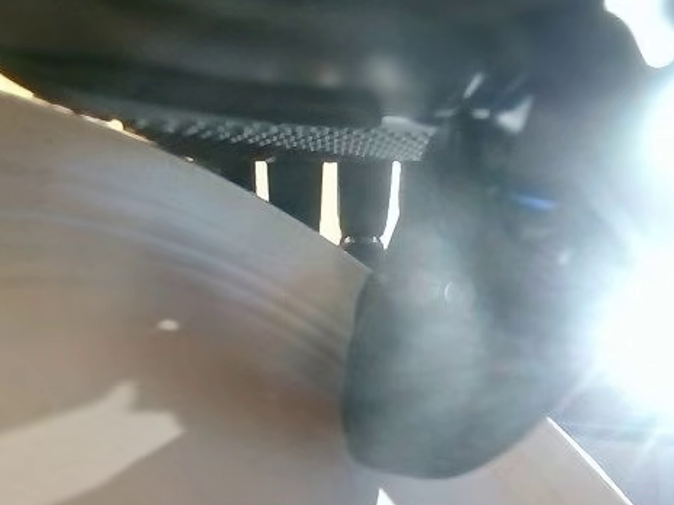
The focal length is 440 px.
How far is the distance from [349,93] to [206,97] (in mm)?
19

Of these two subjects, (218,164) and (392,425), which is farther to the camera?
(218,164)

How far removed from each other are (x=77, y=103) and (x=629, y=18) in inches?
2.78

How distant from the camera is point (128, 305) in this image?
58mm

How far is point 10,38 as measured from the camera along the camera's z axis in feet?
0.188

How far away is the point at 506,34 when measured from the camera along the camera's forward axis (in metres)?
0.055

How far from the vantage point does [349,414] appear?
59 mm

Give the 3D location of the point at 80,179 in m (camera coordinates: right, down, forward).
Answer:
(-0.031, -0.009, 0.056)

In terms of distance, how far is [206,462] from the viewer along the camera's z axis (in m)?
0.053

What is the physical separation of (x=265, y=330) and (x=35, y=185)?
33mm

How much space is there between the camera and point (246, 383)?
0.060m

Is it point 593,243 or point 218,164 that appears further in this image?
point 218,164

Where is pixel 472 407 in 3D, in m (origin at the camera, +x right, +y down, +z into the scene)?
(0.016, 0.018, 0.051)

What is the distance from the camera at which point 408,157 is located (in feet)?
0.218

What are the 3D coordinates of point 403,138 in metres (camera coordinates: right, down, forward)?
(0.010, -0.016, 0.066)

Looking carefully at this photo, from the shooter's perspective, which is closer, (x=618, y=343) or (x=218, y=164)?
(x=618, y=343)

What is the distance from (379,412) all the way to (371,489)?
0.012 metres

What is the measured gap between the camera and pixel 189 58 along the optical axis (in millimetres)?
59

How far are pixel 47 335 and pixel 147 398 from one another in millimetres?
13

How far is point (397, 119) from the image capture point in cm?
6.5

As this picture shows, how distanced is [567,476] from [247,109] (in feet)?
0.238
